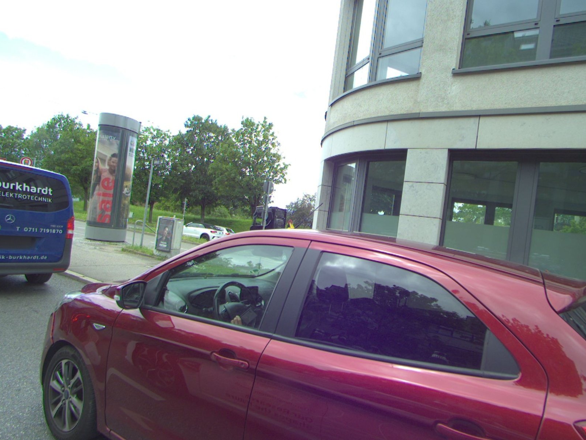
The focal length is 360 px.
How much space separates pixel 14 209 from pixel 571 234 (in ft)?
25.0

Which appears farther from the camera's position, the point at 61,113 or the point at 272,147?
the point at 61,113

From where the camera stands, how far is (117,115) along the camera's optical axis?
14.5 m

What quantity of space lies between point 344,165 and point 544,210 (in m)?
3.62

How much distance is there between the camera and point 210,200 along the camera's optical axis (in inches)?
1824

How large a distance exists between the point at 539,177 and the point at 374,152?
246cm

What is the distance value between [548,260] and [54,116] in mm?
69076

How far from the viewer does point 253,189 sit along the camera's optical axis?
3397 centimetres

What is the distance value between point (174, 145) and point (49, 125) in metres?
28.0

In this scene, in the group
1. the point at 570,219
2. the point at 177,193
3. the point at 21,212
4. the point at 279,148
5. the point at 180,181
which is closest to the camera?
the point at 570,219

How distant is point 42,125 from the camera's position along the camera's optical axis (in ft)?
180

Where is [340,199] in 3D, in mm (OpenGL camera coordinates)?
(1008, 410, -7562)

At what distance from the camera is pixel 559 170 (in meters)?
6.16

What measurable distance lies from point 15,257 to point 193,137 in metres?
40.1

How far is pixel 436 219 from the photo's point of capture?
5.25 meters

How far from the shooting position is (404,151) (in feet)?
19.0

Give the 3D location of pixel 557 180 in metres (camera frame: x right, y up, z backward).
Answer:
(5.25, 0.75, -6.89)

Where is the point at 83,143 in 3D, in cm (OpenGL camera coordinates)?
(-2470, 868, -4460)

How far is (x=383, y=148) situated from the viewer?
587 cm

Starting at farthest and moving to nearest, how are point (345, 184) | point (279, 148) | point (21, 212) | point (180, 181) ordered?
point (180, 181), point (279, 148), point (345, 184), point (21, 212)

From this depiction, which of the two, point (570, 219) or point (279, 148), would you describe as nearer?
point (570, 219)

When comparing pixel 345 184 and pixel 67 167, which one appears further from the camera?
pixel 67 167

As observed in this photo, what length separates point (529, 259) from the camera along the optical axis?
4716 mm
